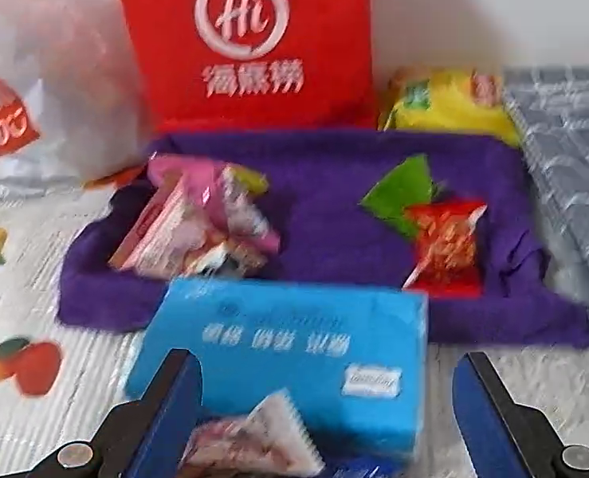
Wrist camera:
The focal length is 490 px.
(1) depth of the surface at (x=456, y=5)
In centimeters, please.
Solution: About 47.6cm
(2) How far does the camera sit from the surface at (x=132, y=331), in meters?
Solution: About 0.344m
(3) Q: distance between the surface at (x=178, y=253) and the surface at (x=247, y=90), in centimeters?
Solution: About 19.9cm
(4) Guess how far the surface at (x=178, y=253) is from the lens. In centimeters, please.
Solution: About 32.0cm
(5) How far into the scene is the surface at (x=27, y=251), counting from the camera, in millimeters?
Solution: About 434mm
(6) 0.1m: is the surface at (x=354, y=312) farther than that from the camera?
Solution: Yep
